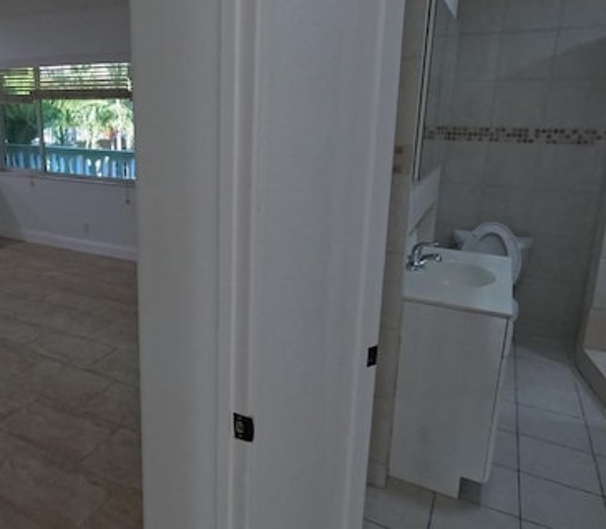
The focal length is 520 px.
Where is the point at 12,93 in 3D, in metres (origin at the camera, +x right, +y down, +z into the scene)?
(-3.12, -1.84, 5.01)

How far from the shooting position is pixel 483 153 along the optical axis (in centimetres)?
377

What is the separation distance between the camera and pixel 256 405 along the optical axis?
43.0 inches

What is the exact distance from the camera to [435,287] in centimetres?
225

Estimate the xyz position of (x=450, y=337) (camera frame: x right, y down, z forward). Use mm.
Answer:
(537, 267, 2127)

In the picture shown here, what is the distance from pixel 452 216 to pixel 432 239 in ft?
1.49

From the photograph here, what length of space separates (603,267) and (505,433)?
1.33 meters

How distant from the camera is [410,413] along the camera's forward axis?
7.42 ft

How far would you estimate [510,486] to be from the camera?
2.45m

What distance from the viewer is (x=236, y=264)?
0.99 meters

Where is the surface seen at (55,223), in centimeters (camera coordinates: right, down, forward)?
(-268, -45, 521)

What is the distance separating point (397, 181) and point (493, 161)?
206cm

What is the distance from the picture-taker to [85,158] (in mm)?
4950

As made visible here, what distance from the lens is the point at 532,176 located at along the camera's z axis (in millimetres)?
3717

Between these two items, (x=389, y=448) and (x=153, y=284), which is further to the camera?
(x=389, y=448)

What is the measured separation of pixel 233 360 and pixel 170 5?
0.69 metres

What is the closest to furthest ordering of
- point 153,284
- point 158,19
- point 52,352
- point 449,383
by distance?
1. point 158,19
2. point 153,284
3. point 449,383
4. point 52,352

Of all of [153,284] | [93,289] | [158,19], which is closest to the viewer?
[158,19]

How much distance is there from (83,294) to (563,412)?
131 inches

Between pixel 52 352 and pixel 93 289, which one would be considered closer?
pixel 52 352

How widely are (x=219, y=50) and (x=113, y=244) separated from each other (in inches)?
178

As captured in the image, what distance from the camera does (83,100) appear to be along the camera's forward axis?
15.4ft

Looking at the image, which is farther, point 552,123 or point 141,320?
point 552,123
